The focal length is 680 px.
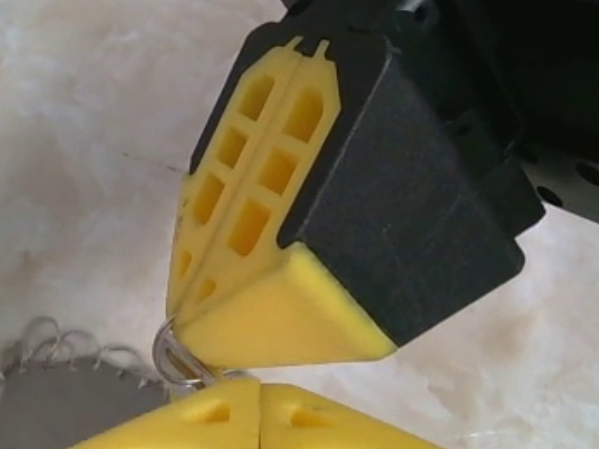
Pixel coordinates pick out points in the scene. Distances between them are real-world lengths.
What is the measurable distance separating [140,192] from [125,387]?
9.3 centimetres

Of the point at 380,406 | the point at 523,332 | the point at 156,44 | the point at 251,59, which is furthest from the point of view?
the point at 156,44

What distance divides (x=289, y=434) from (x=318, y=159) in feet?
0.166

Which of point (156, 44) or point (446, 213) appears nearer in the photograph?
point (446, 213)

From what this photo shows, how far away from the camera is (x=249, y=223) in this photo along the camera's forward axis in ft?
0.424

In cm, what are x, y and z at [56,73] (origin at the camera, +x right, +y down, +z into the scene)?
(-12.8, -7.9, 34.4)

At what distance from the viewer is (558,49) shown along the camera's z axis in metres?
0.117

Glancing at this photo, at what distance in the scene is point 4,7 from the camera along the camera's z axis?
0.361 m

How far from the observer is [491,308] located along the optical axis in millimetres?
321

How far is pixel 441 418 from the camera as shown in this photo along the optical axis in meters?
0.288

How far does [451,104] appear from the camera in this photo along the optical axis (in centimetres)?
12.8

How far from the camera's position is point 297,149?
12.1 centimetres

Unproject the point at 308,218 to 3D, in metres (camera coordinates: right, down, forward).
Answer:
(0.001, -0.001, 0.112)

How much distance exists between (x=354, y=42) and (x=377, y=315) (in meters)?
0.049

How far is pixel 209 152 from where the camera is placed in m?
0.145

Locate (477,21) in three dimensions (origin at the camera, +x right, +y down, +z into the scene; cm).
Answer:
(3.2, -3.6, 12.1)

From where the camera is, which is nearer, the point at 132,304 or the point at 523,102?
the point at 523,102

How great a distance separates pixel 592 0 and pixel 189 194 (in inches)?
3.37

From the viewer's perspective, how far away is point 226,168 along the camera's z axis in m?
0.138

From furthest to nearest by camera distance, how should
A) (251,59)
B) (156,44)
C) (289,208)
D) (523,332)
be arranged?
(156,44) → (523,332) → (251,59) → (289,208)

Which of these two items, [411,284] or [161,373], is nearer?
[411,284]

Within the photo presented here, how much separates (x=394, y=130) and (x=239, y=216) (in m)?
0.034

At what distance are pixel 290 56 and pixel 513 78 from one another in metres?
0.042
